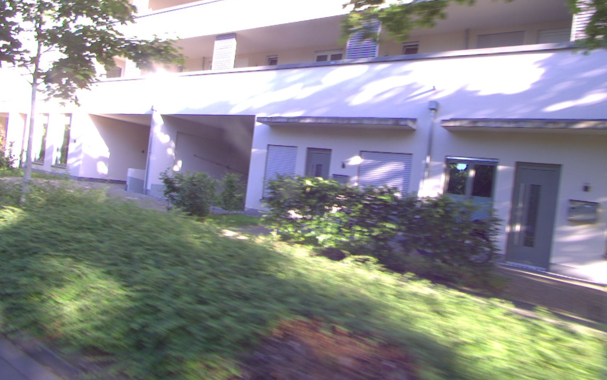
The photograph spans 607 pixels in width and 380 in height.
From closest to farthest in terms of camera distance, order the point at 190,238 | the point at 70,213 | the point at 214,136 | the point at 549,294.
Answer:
1. the point at 190,238
2. the point at 70,213
3. the point at 549,294
4. the point at 214,136

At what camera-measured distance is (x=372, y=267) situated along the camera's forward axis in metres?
7.54

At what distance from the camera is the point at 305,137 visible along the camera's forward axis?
44.1ft

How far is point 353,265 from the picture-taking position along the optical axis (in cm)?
763

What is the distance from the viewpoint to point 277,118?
13.3 meters

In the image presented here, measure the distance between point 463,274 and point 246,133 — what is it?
15.6 metres

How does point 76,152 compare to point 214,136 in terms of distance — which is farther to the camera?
point 76,152

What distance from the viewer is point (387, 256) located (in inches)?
334

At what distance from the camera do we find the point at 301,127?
13542mm

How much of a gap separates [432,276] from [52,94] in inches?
317

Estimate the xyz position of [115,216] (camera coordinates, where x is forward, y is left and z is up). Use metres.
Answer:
(5.57, 2.52, -0.35)

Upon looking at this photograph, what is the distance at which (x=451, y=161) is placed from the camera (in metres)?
10.5

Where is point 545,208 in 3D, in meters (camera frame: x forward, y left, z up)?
(9.12, -5.87, -0.44)

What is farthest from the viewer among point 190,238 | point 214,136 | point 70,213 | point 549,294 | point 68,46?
point 214,136

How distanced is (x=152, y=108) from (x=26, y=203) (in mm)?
12046

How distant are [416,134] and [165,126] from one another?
40.2 feet

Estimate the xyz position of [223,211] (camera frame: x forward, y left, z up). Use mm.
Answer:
(15511, 3051, -805)

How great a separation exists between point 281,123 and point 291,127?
0.64 m

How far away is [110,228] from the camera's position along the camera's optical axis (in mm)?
4887

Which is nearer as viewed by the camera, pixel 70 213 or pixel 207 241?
pixel 207 241

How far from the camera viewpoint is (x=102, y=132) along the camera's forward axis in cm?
2311

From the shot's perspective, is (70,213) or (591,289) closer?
(70,213)

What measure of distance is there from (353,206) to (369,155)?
448 centimetres
